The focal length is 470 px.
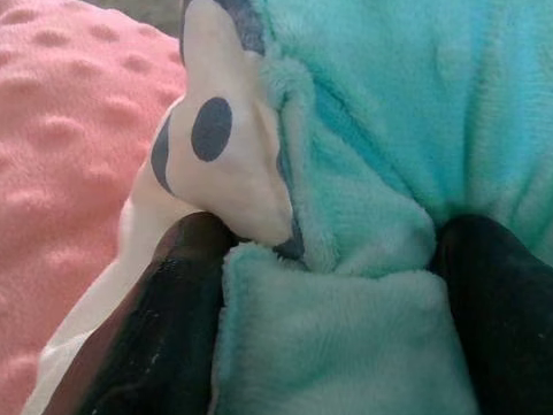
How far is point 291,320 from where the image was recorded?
0.232ft

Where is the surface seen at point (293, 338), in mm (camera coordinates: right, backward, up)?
(3, -69, -19)

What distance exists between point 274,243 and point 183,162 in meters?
0.024

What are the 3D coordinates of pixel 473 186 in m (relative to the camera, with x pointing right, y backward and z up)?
(0.039, -0.091, 0.004)

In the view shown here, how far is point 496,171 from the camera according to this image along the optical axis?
3.51 inches

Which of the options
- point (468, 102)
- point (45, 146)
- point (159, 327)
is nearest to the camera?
point (159, 327)

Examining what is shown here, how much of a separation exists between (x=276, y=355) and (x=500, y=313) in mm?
35

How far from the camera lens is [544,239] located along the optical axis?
0.289 ft

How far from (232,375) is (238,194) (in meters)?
0.030

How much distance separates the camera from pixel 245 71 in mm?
80

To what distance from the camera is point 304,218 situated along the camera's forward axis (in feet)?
0.257

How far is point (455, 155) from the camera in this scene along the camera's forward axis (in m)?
0.090

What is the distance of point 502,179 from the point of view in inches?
3.52

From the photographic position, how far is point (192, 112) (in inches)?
3.40

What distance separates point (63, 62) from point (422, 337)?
0.141 meters

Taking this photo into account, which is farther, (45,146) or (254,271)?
(45,146)

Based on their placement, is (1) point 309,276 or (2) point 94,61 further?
(2) point 94,61

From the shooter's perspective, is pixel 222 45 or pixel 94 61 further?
pixel 94 61

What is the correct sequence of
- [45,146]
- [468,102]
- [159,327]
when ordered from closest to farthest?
[159,327], [468,102], [45,146]

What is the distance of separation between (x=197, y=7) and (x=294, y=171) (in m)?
0.035

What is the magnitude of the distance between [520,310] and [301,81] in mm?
49

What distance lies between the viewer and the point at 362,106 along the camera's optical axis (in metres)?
0.082

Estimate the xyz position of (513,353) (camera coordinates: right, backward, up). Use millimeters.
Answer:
(34, -64, -21)
